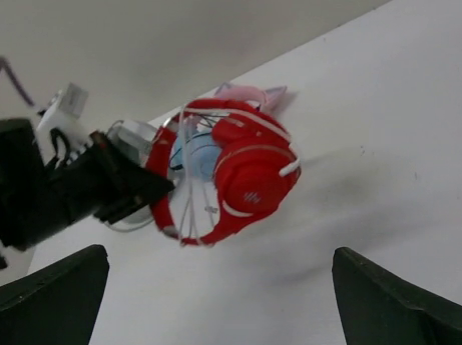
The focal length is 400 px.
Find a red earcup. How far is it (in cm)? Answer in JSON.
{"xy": [250, 185], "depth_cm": 37.0}
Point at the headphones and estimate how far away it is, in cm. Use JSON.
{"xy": [257, 165], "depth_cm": 36.9}
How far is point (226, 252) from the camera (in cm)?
59.5
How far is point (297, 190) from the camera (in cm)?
57.4
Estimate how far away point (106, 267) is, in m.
0.152
